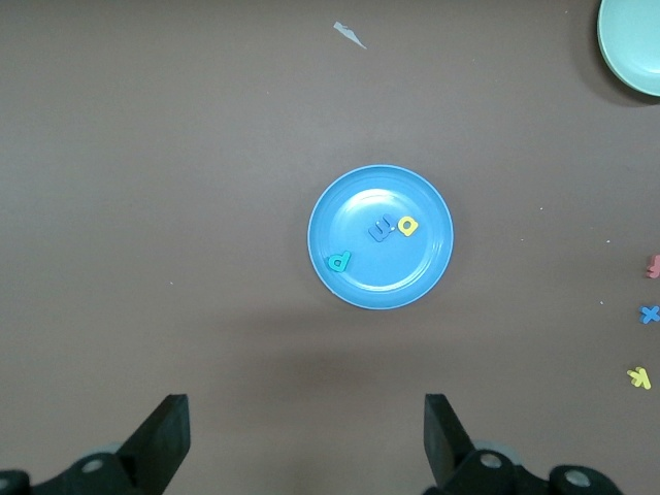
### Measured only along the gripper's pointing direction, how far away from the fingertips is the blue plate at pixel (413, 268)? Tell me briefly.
Something like 39.9 cm.

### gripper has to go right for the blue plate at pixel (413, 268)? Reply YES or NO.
YES

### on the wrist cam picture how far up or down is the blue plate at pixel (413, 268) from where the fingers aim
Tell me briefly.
0.4 cm up relative to the gripper axis.

